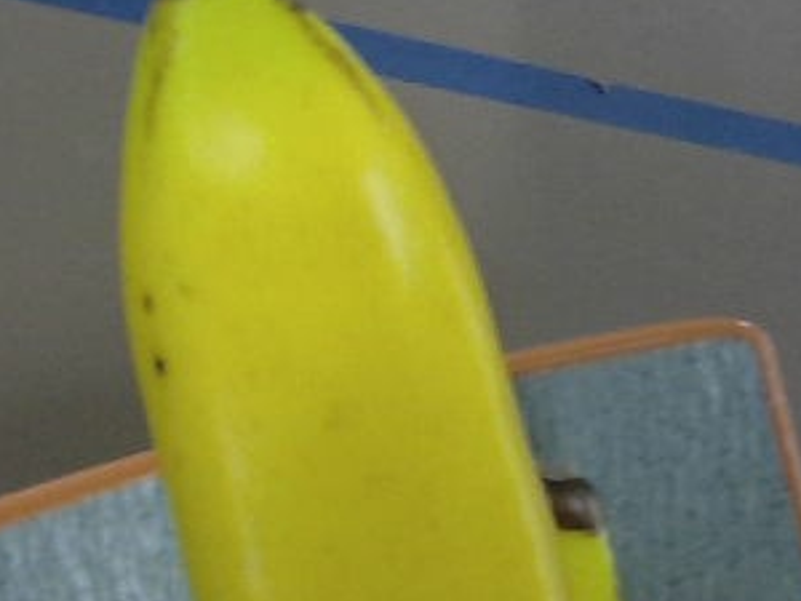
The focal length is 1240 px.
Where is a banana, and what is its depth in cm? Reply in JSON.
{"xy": [345, 458], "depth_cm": 13.1}
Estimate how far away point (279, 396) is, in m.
0.131
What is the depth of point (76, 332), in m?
0.250
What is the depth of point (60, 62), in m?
0.253
